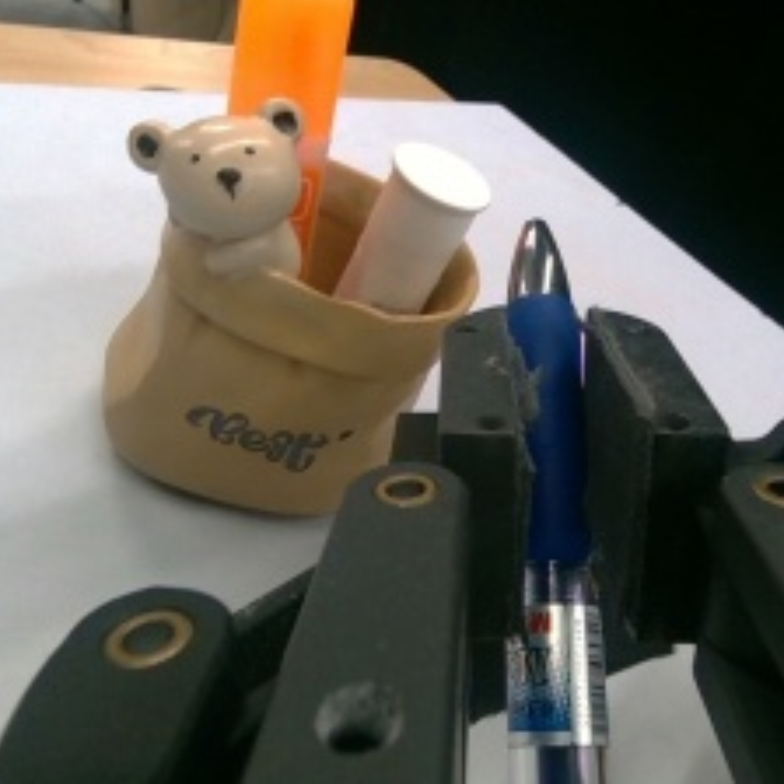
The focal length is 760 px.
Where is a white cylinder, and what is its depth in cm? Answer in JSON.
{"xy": [435, 190], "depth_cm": 18.3}
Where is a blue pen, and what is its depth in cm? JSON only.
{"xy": [554, 652], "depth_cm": 8.1}
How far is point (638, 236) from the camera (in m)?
0.486
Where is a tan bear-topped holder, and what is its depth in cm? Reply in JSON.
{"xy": [264, 372], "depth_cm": 17.6}
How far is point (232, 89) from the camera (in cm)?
18.2
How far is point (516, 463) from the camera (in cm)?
7.3
